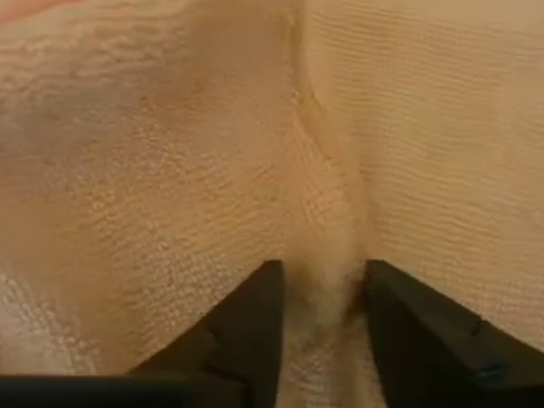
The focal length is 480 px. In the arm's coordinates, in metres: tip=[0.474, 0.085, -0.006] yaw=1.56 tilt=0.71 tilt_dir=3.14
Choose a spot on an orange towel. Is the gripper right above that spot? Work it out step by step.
Orange towel: pixel (318, 246)
Where the gripper would land: (325, 276)
Gap right in the picture: about -0.001 m
Gap up in the picture: about 0.006 m
Picture right, in the arm's axes = (cos(yaw), sin(yaw)) = (cos(1.56), sin(1.56)) = (0.011, 1.000)
Picture up, in the arm's axes = (-sin(yaw), cos(yaw)) = (-1.000, 0.011)
Move = gap right * picture right + gap up * picture up = -0.001 * (0.011, 1.000) + 0.006 * (-1.000, 0.011) = (-0.006, -0.001) m
New position = tip + move = (0.474, 0.085) + (-0.006, -0.001) = (0.468, 0.084) m
Distance to move = sqrt((-0.006)^2 + (-0.001)^2) = 0.006 m
Lined up (within 0.02 m)? 0.006 < 0.02, so yes
